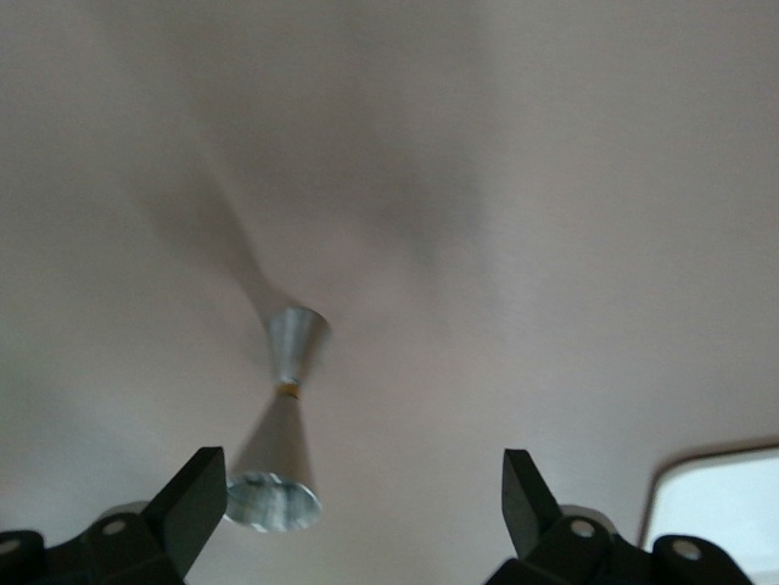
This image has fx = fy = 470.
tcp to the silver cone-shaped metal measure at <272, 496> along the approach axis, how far 5.3 centimetres
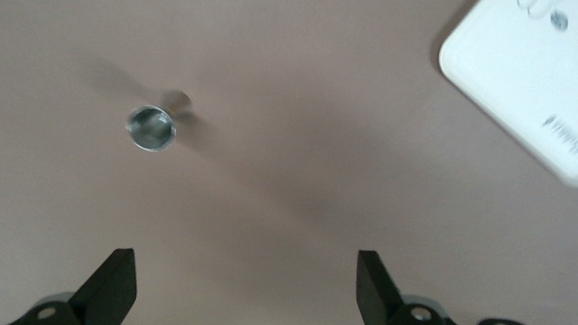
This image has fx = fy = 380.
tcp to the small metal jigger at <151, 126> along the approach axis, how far 23.9 centimetres
